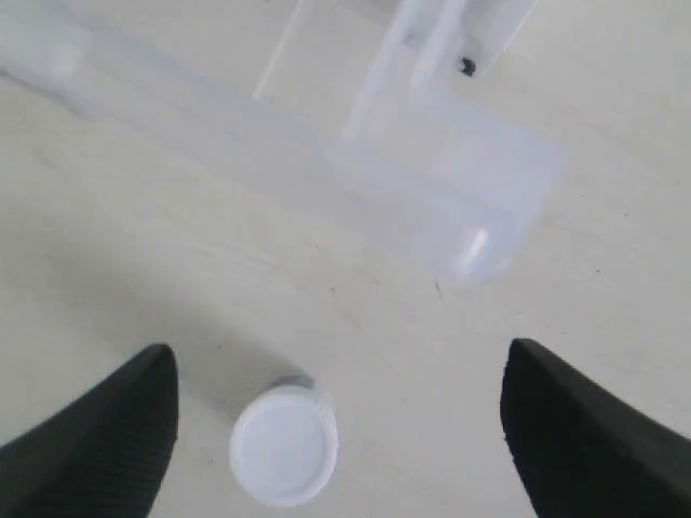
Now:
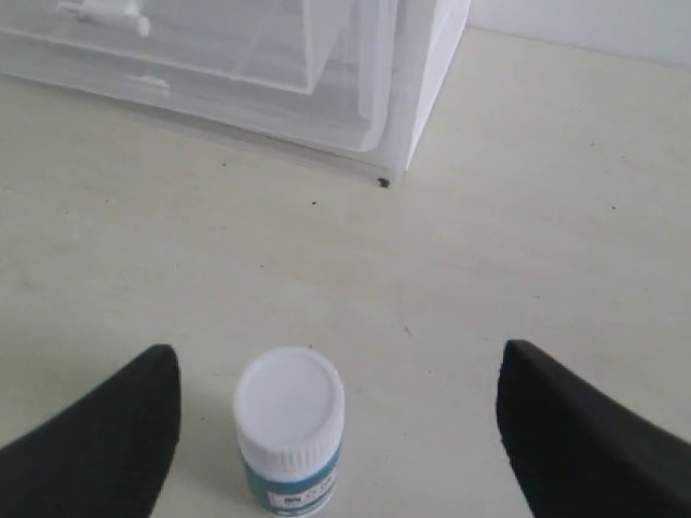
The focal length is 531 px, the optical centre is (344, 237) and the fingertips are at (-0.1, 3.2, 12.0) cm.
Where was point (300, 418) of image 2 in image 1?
[291, 474]
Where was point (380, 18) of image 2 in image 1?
out of view
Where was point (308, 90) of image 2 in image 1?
out of view
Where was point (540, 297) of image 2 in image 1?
[596, 273]
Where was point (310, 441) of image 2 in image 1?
[301, 496]
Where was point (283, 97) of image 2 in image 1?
out of view
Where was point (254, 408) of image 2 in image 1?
[246, 457]
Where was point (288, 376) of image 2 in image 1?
[284, 427]
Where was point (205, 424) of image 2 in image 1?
[222, 352]
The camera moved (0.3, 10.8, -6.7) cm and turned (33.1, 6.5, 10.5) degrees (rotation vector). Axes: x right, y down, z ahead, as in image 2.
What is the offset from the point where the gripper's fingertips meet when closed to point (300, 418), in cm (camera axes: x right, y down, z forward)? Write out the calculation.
Match in image 1: (291, 474)
Lens distortion: small
Corrected for the turn = (291, 474) rotated by (-33.1, -6.5, -10.5) degrees = (287, 1092)
Shift in y = 1092 − 418 = 674 px
Pixels from centre = 1092 − 237 = 855 px
Depth = (focal length × move down − pixels from centre × move ahead) ÷ shift = (531 × 10.8 − 855 × (-6.7)) ÷ 674 = (5734.8 − (-5728.5)) ÷ 674 = 11463.3 ÷ 674 = 17.0 cm
Right of the camera = (x − centre x) × depth ÷ focal length = (300 − 344) × 17.0 ÷ 531 = -1.4 cm
Down from the camera = (y − centre y) × depth ÷ focal length = (418 − 237) × 17.0 ÷ 531 = 5.8 cm
Offset = (right, down, depth) − fingertips = (-1.4, 5.8, 17.0) − (-0.1, 3.2, 12.0) = (-1.3, 2.6, 5.0) cm
Between the fingers? no
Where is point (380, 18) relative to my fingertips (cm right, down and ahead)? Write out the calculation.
Match in image 1: out of view, so can't triangulate
Depth by eye ≈ 29.5 cm
Right of the camera = (x − centre x) × depth ÷ focal length = (380 − 344) × 29.5 ÷ 531 = 2.0 cm
Down from the camera = (y − centre y) × depth ÷ focal length = (18 − 237) × 29.5 ÷ 531 = -12.2 cm
Offset = (right, down, depth) − fingertips = (2.0, -12.2, 29.5) − (-0.1, 3.2, 12.0) = (2.1, -15.4, 17.5) cm
Between the fingers? no
